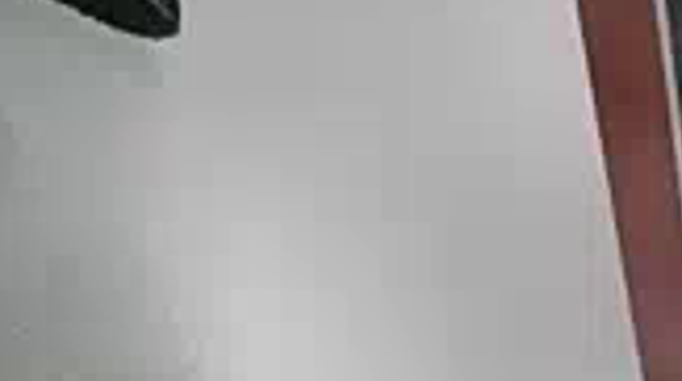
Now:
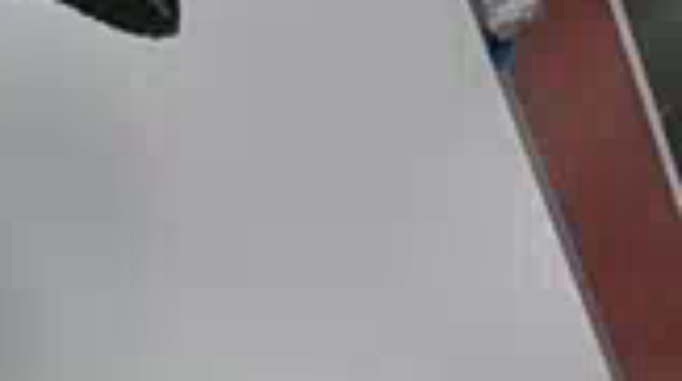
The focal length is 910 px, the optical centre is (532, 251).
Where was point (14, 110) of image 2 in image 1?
out of view
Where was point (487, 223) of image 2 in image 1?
out of view
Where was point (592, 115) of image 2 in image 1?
out of view
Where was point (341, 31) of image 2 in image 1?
out of view
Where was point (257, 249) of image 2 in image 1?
out of view
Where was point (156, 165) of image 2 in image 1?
out of view
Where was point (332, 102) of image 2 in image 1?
out of view
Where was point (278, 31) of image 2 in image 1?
out of view
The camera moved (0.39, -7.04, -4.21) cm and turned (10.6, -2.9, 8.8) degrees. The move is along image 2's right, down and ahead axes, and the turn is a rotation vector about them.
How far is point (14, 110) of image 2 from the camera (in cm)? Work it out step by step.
In image 1: out of view, so can't triangulate
Estimated depth ≈ 22.2 cm
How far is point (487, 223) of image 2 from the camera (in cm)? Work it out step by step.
In image 1: out of view, so can't triangulate
Estimated depth ≈ 41.1 cm
